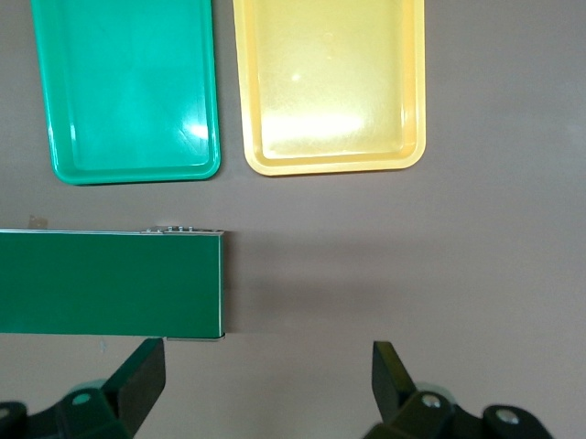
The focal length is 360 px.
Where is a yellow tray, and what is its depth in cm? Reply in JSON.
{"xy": [332, 69], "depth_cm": 52.7}
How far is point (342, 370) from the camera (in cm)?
58.5
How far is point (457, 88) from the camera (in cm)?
52.8
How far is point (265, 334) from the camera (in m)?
0.58
